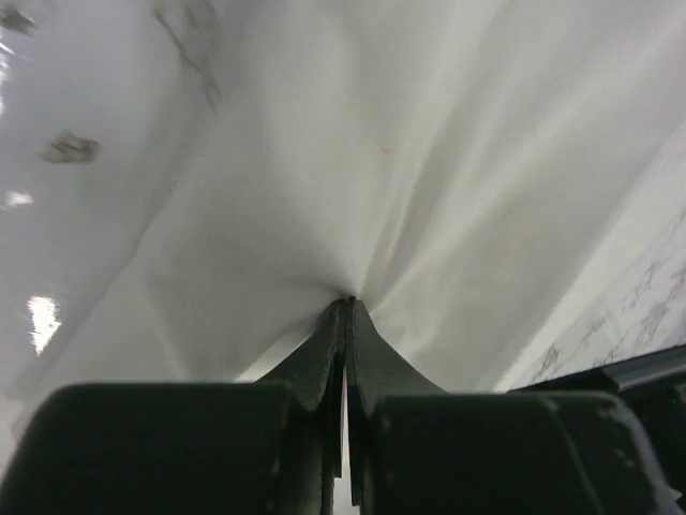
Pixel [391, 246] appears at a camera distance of 14.7 centimeters.
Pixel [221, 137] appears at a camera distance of 10.0 centimeters.
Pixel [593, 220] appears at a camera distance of 19.3 centimeters.
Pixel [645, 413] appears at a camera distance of 38.4 centimeters.
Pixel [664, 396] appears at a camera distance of 38.6 centimeters.
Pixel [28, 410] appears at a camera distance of 12.3 centimeters.
